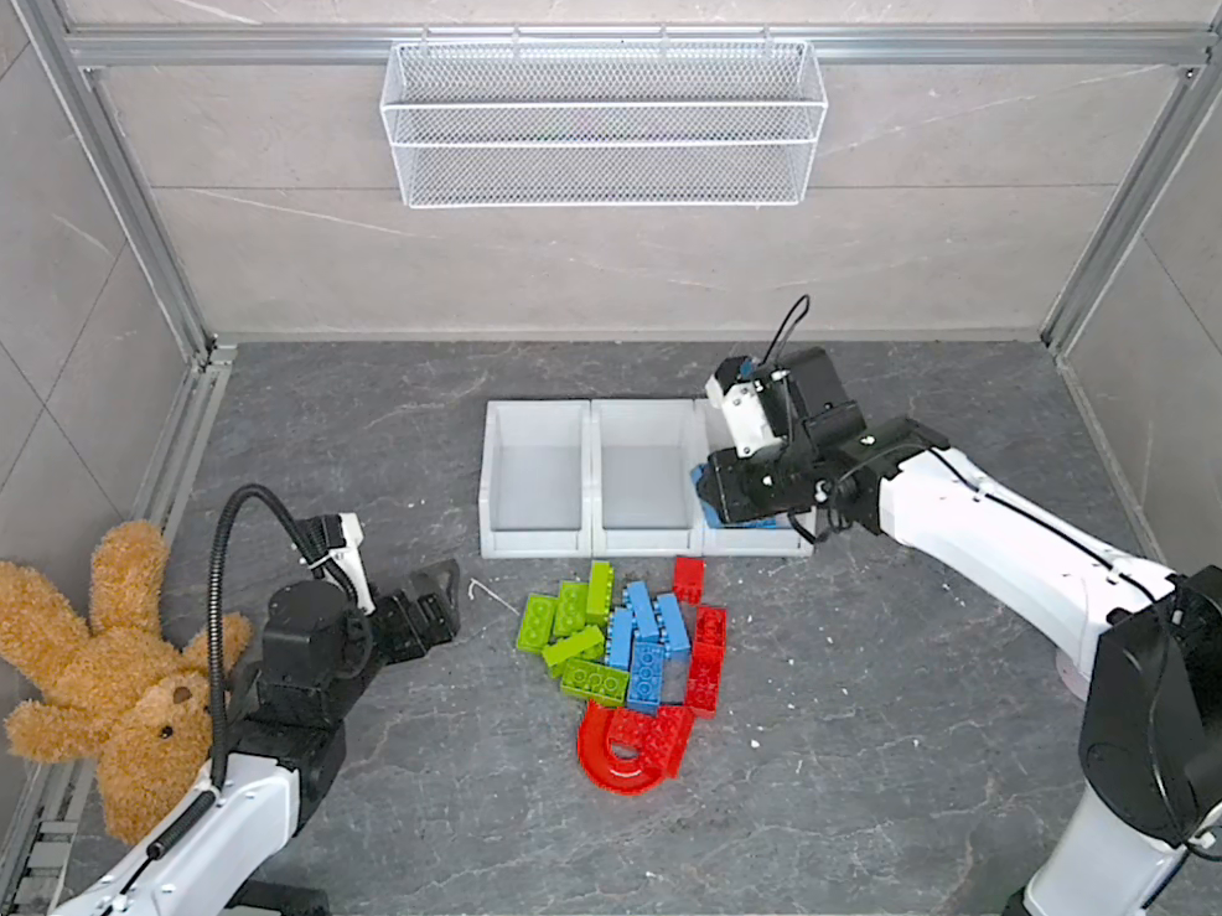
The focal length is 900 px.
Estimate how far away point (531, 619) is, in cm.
96.1
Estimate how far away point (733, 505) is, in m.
0.80
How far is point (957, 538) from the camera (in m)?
0.58
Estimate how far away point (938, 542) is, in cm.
60.0
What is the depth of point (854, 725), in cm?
89.9
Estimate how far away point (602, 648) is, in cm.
93.0
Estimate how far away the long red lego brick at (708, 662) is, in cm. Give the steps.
Real span ≈ 11.7 cm
Edge pixels: (704, 720), (713, 605)
Span in pixels = √((713 - 704)² + (720 - 605)²) = 115 px
Distance from the camera = focal length · real span / span in pixels = 900 · 11.7 / 115 = 91.6 cm
